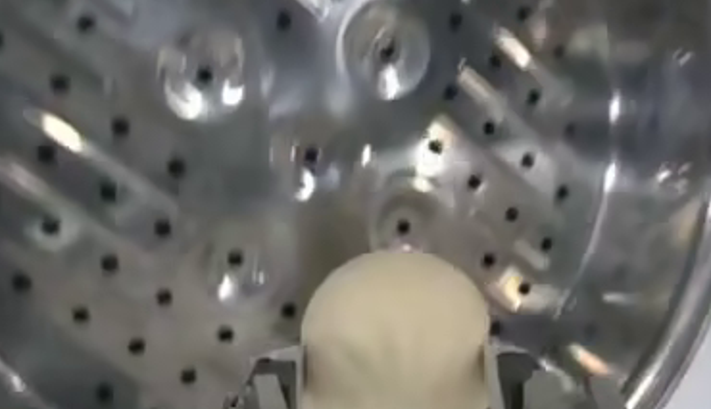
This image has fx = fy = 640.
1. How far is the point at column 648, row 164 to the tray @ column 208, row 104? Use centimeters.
My estimate is 18.3 centimeters.
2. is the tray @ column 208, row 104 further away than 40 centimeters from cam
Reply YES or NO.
NO
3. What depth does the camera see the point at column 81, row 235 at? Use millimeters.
237 millimeters from the camera.
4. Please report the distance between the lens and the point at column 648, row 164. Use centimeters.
Somewhere near 26.8 centimeters.
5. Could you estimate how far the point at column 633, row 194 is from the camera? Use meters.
The point at column 633, row 194 sits about 0.276 meters away.
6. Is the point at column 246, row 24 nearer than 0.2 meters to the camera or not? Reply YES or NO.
NO
